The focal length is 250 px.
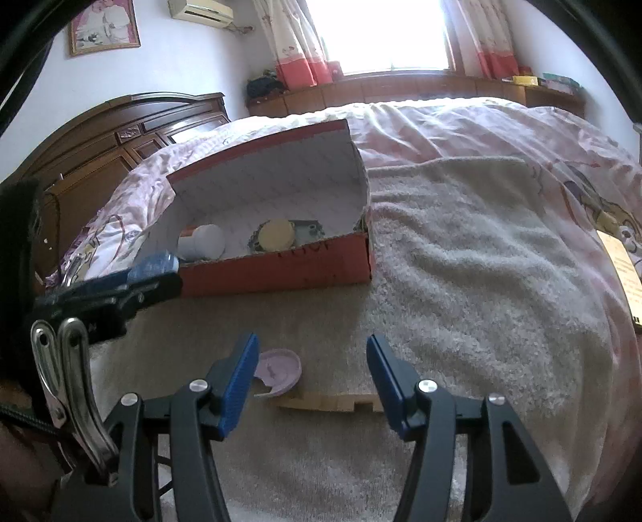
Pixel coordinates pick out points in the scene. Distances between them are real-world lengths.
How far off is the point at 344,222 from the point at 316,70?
261.4 centimetres

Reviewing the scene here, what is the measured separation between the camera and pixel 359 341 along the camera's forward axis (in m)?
0.166

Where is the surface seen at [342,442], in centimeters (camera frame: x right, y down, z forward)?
(2.0, 10.2, 12.3)

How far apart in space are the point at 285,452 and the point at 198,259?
217 mm

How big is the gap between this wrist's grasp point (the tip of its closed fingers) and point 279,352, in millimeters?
52

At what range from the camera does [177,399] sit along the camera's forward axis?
64 mm

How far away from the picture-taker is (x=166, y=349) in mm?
208

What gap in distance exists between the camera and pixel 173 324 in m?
0.228

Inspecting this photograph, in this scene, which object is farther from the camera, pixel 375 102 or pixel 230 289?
pixel 375 102

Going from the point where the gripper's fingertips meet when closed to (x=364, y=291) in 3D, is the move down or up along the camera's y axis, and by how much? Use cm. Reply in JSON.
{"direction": "up", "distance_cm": 2.3}

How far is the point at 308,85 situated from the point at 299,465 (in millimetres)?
2688

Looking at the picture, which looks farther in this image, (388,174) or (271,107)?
(271,107)

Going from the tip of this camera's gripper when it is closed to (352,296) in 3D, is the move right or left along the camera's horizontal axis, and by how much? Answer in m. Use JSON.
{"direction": "right", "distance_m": 0.032}

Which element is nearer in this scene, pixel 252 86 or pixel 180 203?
pixel 180 203

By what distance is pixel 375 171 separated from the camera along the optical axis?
303mm

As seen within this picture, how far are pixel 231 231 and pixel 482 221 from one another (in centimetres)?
29.6

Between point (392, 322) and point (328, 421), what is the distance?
82 mm

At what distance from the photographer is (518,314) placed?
0.422 ft

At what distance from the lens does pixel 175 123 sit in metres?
1.197

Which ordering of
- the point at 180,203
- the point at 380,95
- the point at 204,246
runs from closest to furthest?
1. the point at 204,246
2. the point at 180,203
3. the point at 380,95

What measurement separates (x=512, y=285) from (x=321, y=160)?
24.7 cm

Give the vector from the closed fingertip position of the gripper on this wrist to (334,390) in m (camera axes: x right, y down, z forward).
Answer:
(0.014, 0.039, 0.018)

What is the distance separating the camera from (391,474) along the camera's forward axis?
101 mm

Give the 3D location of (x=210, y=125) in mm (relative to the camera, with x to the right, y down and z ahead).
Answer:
(-745, -1116, 1476)

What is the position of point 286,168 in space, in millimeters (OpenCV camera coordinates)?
(-31, -136, 294)

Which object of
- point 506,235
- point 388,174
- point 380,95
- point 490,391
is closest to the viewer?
point 490,391

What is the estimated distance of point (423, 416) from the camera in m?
0.062
